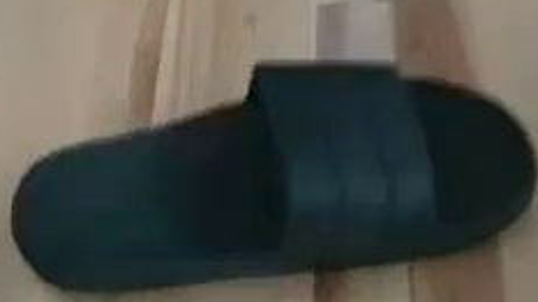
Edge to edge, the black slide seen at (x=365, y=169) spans 9.2 centimetres.
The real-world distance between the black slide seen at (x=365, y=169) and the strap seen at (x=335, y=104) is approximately 3.5 centimetres.
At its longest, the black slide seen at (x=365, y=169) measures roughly 23.7 centimetres.
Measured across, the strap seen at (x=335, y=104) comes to 6.4 centimetres.
